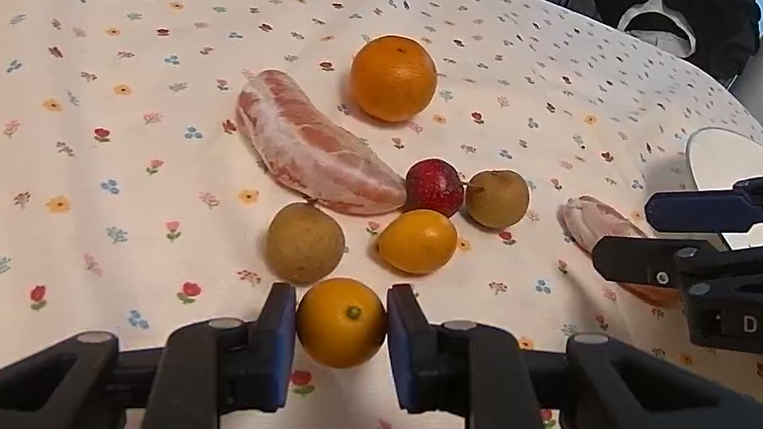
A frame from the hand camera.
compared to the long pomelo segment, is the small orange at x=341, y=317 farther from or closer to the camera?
closer
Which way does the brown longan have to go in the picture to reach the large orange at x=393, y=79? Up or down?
up
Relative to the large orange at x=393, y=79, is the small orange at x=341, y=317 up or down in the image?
down
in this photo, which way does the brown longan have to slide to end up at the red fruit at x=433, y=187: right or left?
right
